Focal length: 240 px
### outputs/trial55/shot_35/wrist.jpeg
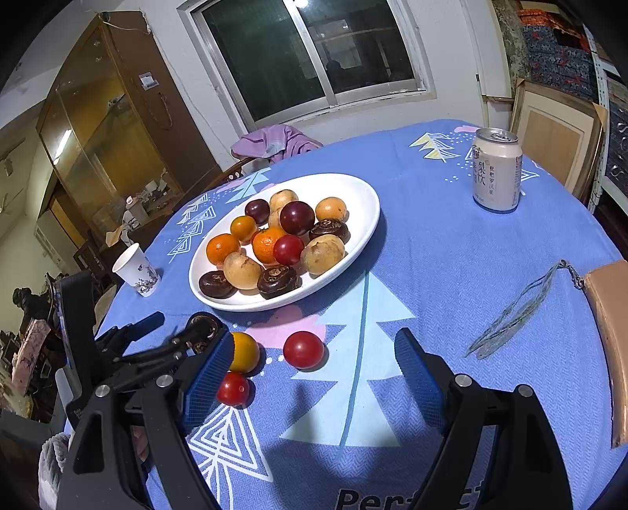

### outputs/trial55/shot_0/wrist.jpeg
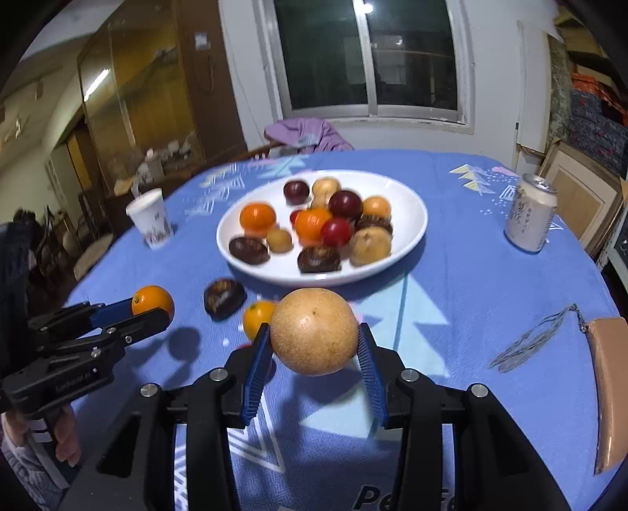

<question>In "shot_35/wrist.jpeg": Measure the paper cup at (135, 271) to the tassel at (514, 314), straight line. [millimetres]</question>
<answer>513 millimetres.</answer>
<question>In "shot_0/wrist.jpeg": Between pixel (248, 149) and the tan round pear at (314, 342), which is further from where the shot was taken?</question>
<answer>Pixel (248, 149).</answer>
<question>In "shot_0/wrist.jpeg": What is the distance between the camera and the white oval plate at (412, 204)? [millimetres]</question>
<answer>283 millimetres.</answer>
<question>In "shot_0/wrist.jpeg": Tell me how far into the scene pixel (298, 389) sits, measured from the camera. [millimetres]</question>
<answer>163 millimetres.</answer>
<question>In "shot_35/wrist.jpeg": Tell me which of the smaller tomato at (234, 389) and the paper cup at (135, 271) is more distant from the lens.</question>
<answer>The paper cup.</answer>
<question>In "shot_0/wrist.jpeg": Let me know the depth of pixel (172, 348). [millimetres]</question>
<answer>201 millimetres.</answer>
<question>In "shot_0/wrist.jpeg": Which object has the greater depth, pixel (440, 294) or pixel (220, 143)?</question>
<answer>Pixel (220, 143).</answer>
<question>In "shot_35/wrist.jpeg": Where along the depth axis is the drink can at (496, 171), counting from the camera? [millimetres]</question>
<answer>191 millimetres.</answer>
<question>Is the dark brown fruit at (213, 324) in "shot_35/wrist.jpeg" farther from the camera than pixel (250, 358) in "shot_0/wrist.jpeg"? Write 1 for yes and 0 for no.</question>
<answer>1</answer>
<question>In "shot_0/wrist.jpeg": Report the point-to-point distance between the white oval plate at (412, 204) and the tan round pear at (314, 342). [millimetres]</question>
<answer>245 millimetres.</answer>
